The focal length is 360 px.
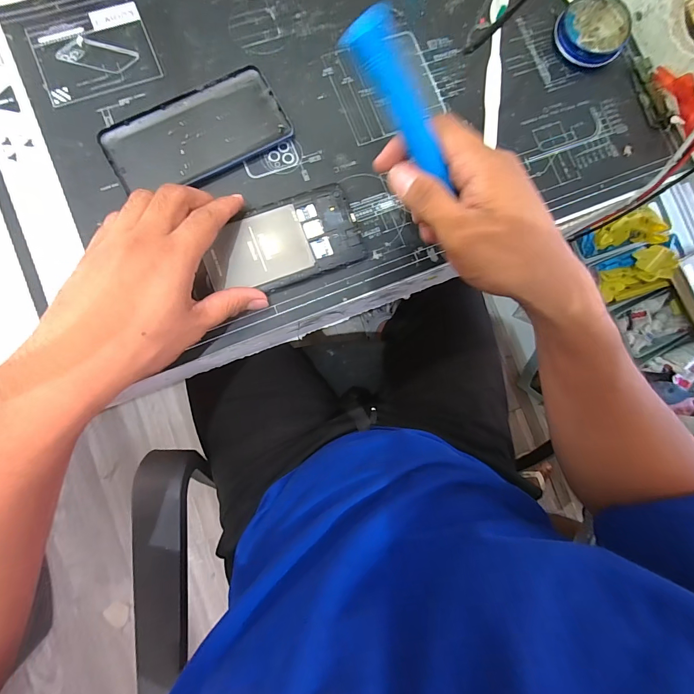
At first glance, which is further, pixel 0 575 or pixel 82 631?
pixel 82 631

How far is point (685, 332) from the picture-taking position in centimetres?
78.3

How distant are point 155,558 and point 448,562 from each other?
1.106ft

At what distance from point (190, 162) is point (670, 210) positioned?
3.532 feet

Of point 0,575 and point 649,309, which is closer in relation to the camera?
point 0,575

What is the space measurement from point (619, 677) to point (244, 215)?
1.128 ft

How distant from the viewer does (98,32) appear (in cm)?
29.4

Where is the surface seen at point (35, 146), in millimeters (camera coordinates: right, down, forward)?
(-257, -166, 284)

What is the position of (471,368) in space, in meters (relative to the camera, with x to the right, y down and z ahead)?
(0.170, 0.028, 0.498)

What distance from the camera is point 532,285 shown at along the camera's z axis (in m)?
0.219

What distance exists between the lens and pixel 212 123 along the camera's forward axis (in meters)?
0.297

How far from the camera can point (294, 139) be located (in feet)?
1.002

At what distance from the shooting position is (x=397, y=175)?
233 mm

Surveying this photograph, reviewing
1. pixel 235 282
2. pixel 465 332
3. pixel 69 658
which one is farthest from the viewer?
pixel 69 658

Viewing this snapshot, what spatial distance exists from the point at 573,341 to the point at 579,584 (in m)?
0.139

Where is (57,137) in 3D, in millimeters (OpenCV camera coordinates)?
(-239, -173, 285)

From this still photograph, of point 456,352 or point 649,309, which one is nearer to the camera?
point 456,352

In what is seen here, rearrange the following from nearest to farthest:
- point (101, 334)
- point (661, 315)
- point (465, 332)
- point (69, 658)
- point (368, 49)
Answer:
point (368, 49) < point (101, 334) < point (465, 332) < point (661, 315) < point (69, 658)

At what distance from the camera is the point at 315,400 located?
0.557 m

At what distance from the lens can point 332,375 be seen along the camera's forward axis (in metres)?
0.634

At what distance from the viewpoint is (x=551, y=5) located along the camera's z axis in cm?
33.7

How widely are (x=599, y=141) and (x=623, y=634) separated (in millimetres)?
383

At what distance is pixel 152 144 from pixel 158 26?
109 mm
